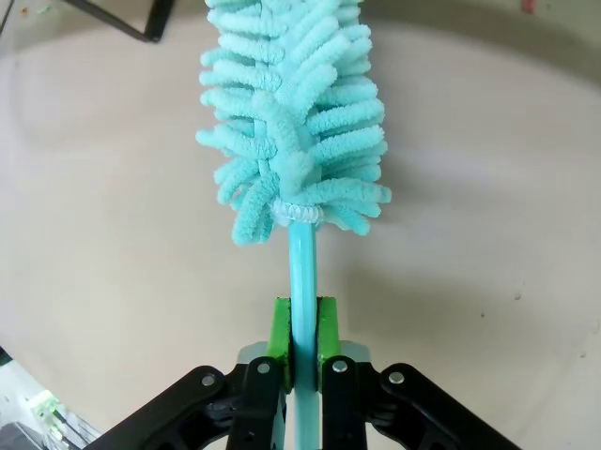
Q: What's the camera's distance to the spot at (408, 217) (millimetres)? Roughly is fine. Reply in plain English.
A: From the lens, the spot at (408, 217) is about 202 mm away.
Q: Compare the spot at (430, 273) with the spot at (61, 189): which one is closer to the camera? Reply in plain English.
A: Between the spot at (430, 273) and the spot at (61, 189), the lens is nearest to the spot at (430, 273).
Q: So how far away from us is the spot at (539, 130) in this picture (millimetres)? Roughly is fine. Reply in plain English.
A: The camera sees the spot at (539, 130) at a depth of 172 mm.
Q: Depth reading at the spot at (416, 18) (millimetres)? Roughly is fine. Reply in plain English.
A: The image puts the spot at (416, 18) at a depth of 186 mm.
Q: Judging from the image, how far is the spot at (393, 268) from the spot at (61, 189) (millimetres)? Roughly is fine. Reply in plain English.
A: Measured in 3D, the distance from the spot at (393, 268) to the spot at (61, 189) is 319 mm.
Q: please estimate depth for the spot at (397, 315)
In millimetres, please. Roughly is fine. Reply in plain English.
A: The spot at (397, 315) appears at a camera distance of 210 mm.
Q: Estimate how far from the lens the spot at (393, 268) is. In millimetres, please. Roughly is fine. Reply in plain English.
A: The spot at (393, 268) appears at a camera distance of 208 mm.
